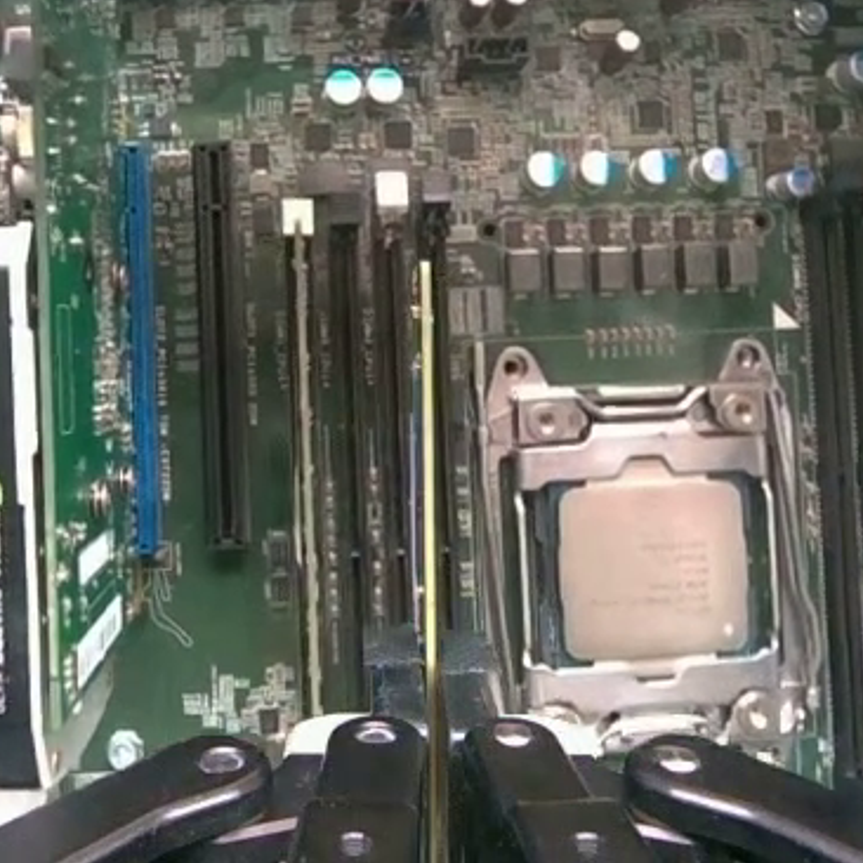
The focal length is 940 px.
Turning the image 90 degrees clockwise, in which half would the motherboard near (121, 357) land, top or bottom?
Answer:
top
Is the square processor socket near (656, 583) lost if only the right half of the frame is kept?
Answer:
no
